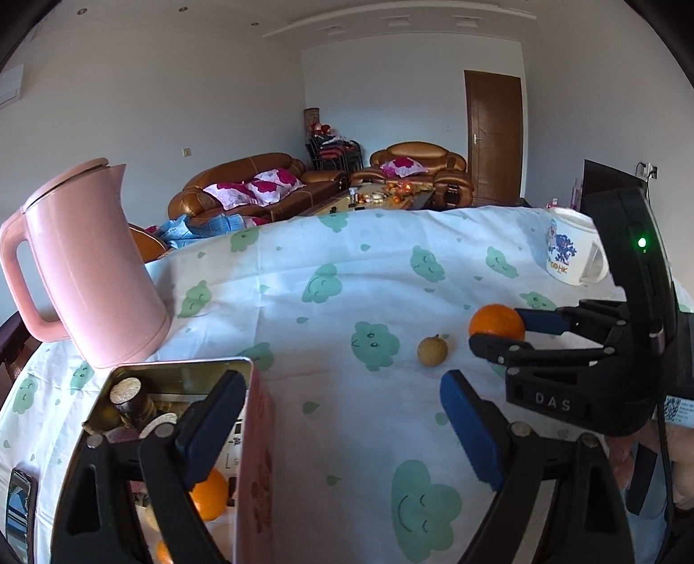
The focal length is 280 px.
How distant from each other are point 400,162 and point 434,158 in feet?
1.701

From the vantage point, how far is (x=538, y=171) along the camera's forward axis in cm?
289.1

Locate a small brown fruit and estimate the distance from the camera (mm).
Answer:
[432, 349], 213 mm

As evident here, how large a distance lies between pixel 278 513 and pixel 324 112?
15.822 feet

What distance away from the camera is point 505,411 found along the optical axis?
0.549 ft

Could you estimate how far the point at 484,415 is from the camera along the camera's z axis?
7.4cm

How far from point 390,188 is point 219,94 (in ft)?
7.657

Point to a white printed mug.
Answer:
[569, 250]

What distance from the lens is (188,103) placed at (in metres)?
2.054

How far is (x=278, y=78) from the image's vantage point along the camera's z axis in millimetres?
3191

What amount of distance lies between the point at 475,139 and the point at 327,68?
2614mm

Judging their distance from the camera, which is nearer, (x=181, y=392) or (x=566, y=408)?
(x=566, y=408)

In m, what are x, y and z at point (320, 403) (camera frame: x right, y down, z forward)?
(-0.020, 0.093, 0.196)

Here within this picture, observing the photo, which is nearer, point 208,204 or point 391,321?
point 391,321

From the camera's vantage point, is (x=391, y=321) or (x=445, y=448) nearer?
(x=445, y=448)

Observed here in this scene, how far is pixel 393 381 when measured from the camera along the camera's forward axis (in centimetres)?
20.9

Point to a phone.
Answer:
[20,507]

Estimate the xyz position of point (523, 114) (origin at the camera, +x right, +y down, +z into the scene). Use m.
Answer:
(2.638, -2.554, 2.892)

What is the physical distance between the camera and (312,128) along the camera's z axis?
3.801m

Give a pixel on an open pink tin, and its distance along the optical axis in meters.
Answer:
(259, 462), 0.130 meters

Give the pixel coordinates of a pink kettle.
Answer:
(89, 271)

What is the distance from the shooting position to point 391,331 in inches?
10.31
